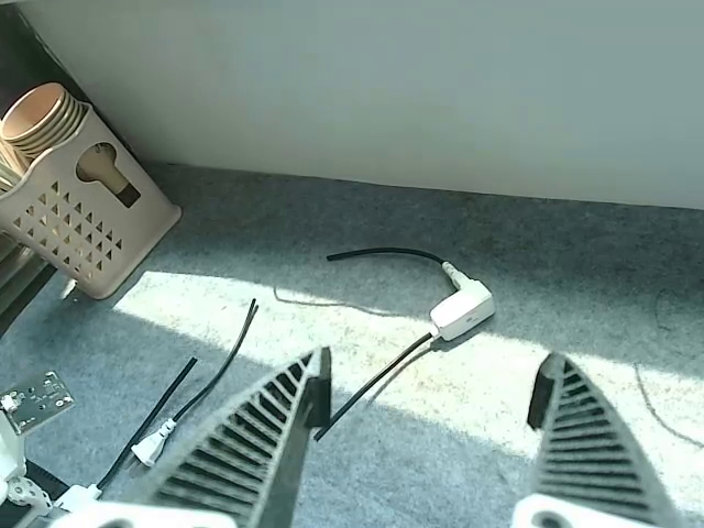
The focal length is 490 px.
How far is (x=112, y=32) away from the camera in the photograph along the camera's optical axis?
1.599 feet

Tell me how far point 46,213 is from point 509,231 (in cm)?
42.7

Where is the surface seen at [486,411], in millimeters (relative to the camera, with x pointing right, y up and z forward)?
(88, -106, 356)

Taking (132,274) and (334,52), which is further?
(132,274)

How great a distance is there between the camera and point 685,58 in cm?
30.4

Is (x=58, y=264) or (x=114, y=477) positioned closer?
(x=114, y=477)

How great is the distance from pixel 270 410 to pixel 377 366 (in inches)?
11.89

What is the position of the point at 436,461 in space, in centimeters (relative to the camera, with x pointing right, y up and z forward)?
(5.1, -13.8, 34.8)

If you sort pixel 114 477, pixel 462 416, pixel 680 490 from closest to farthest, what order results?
pixel 680 490 → pixel 462 416 → pixel 114 477

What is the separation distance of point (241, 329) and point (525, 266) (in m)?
0.26

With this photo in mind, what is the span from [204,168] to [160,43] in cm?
17.5

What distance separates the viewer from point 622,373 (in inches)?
13.54

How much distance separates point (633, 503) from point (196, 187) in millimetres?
597

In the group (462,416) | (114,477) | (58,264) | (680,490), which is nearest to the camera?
(680,490)

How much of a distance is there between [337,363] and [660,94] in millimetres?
305

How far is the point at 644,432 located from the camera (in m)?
0.32

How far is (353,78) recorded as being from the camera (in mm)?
417

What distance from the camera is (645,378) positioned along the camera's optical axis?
0.34 meters

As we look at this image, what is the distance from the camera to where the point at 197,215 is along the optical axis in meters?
0.58

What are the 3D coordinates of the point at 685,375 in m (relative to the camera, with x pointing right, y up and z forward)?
(0.214, -0.074, 0.331)

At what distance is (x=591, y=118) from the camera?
363 millimetres

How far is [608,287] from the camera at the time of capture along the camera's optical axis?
379 mm

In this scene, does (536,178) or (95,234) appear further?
(95,234)
